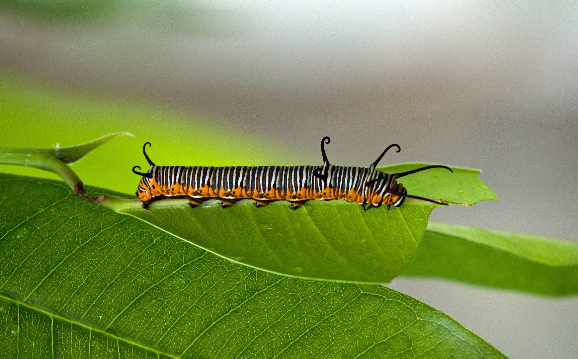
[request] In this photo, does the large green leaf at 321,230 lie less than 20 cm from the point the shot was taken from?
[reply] yes
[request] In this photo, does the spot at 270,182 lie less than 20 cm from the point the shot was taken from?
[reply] yes
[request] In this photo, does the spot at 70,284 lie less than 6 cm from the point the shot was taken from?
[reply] no
